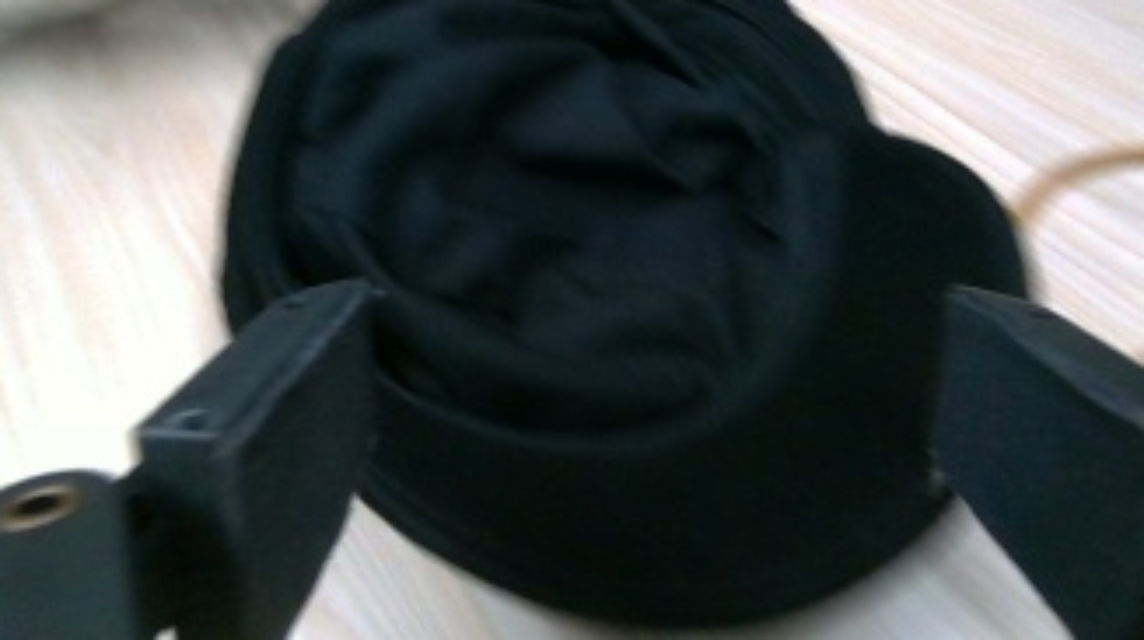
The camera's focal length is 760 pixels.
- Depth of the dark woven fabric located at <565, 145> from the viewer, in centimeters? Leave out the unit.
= 24.0
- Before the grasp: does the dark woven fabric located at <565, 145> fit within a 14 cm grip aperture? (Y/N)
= N.
